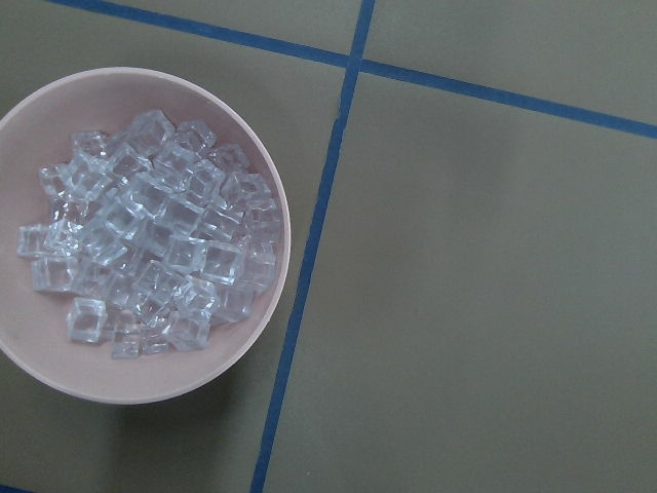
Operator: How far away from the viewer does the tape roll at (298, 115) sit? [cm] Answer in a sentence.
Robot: This photo doesn't show any tape roll.
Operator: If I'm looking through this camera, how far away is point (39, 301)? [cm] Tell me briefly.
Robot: Roughly 33.2 cm.
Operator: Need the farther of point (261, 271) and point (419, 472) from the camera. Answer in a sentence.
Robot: Point (419, 472) is the more distant one.
